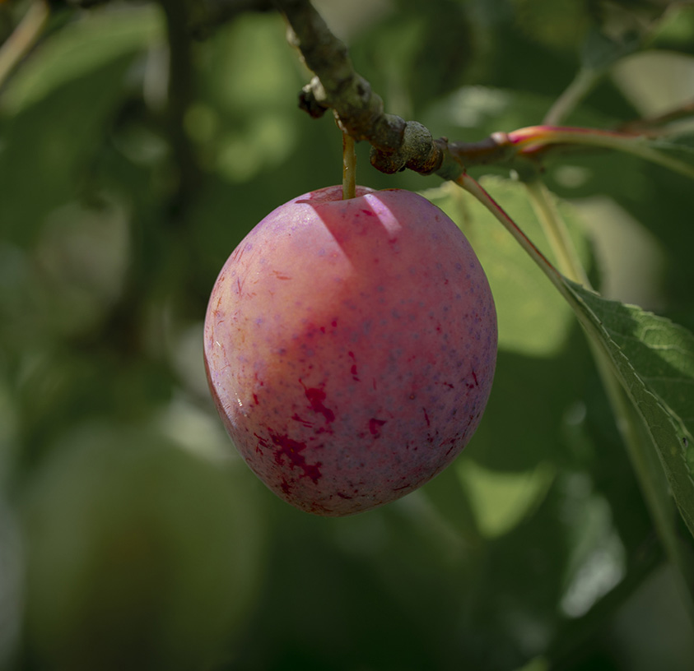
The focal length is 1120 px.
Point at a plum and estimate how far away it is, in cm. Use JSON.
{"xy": [350, 347], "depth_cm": 15.2}
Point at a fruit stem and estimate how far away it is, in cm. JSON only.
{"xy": [348, 168], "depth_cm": 16.2}
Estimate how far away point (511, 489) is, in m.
0.234
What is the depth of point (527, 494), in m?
0.237
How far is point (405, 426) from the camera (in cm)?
15.6
